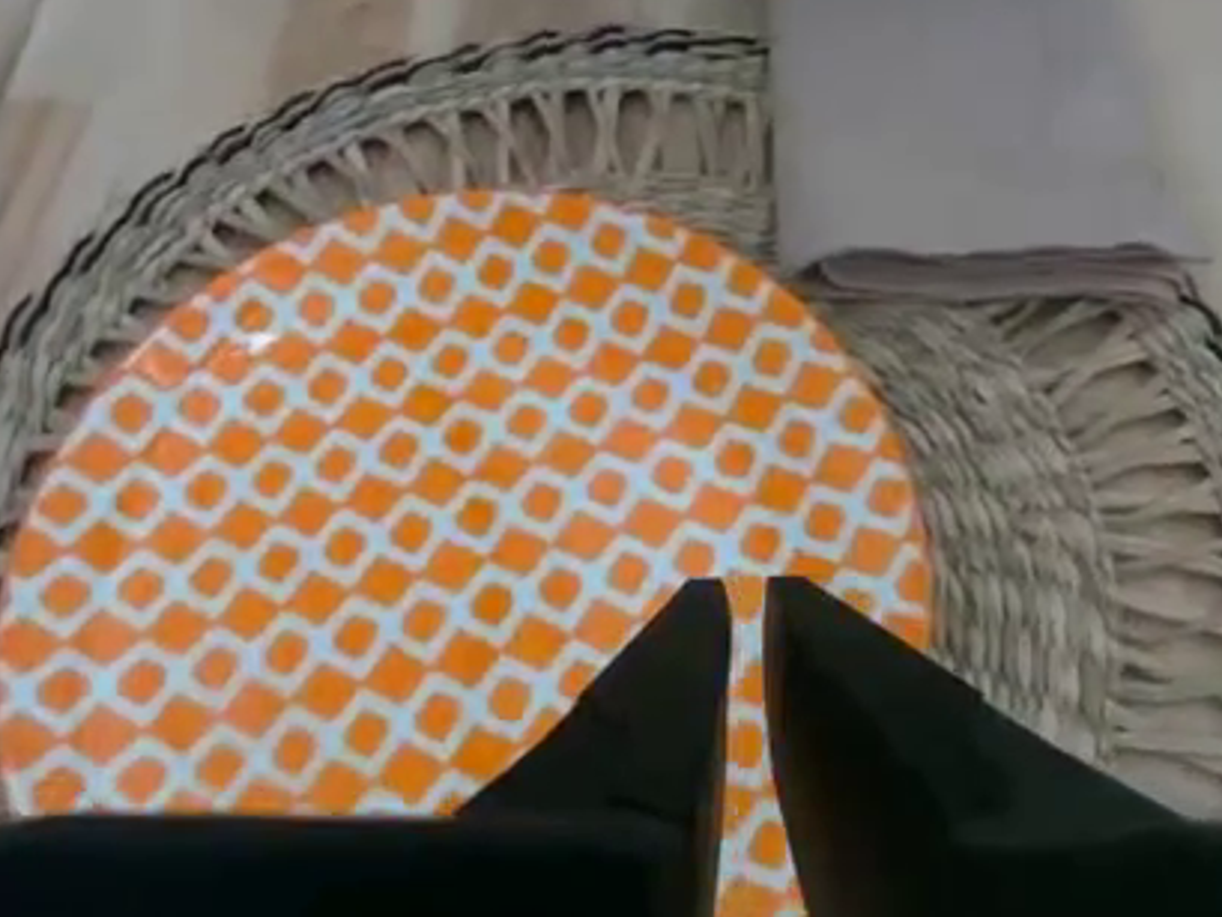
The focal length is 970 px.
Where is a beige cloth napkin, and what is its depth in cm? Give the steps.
Position in the image: (963, 126)
Edges: (774, 105), (1144, 97)
Apparent size = √((1144 - 774)² + (105 - 97)²) = 370 px
Real size ≈ 12.4 cm
Distance from the camera = focal length × real size / apparent size = 970 × 12.4 / 370 = 32.5 cm
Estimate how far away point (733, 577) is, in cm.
23.2
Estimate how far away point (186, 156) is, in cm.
30.9
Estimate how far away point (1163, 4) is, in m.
0.338
